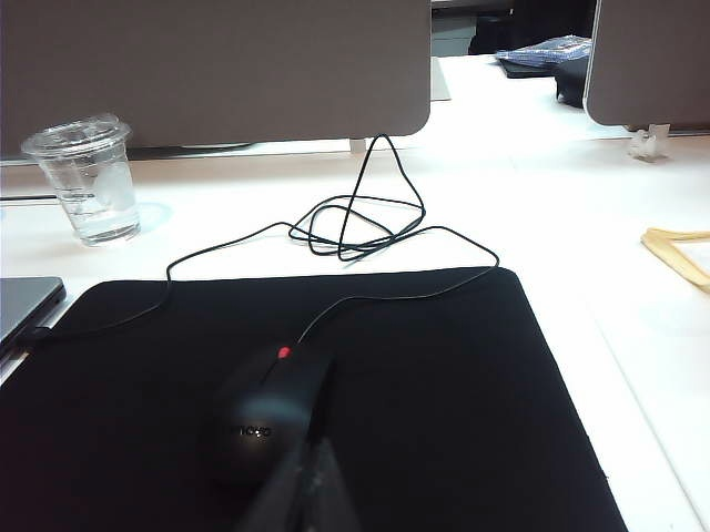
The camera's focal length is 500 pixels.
How much farther from the camera is the spot at pixel (477,62) than the spot at pixel (344,226)? Round it. Reply in plain English. -> Just about 72 cm.
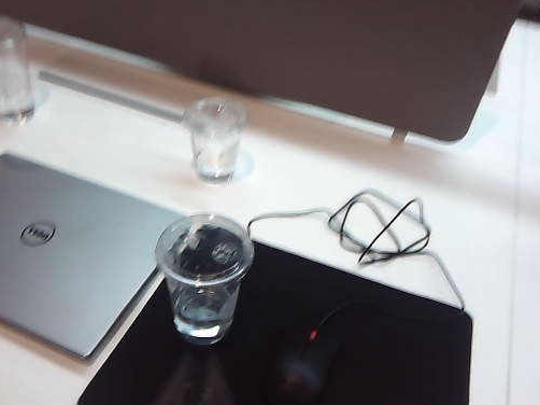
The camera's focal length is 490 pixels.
How much farther from the camera is the spot at pixel (42,131) than the spot at pixel (502,391)? Round it. Reply in plain English. -> Just about 27 cm.
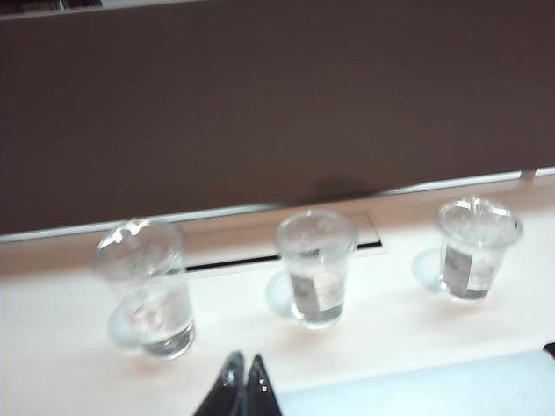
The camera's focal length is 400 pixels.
How much farther from the camera is the spot at pixel (61,197) than the spot at pixel (374,28)? Round it. Reply in plain English. -> Just about 10 cm.
